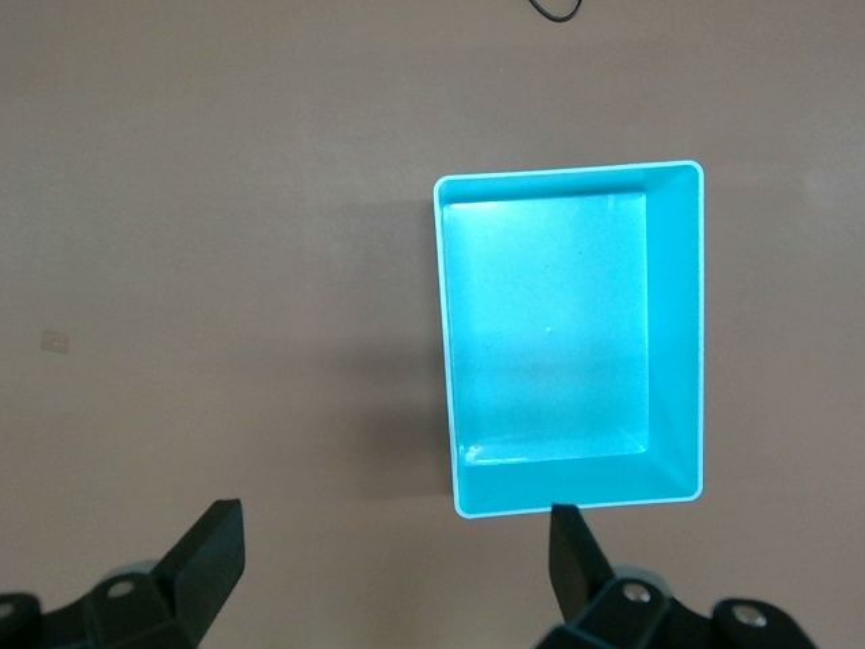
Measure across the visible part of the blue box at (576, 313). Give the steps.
Physical size ≈ 31.9 cm
Edge pixels: (567, 169), (589, 505)
Apparent size = √((589 − 567)² + (505 − 169)²) = 337 px
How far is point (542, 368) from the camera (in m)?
0.584
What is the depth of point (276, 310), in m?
0.572
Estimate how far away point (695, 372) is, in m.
0.489
